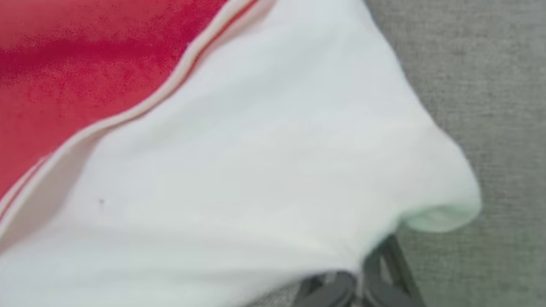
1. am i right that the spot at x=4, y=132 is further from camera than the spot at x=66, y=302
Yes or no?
yes
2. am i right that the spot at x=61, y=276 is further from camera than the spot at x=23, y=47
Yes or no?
no
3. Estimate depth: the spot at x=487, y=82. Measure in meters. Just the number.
0.122
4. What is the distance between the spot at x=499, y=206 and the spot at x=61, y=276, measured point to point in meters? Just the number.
0.122
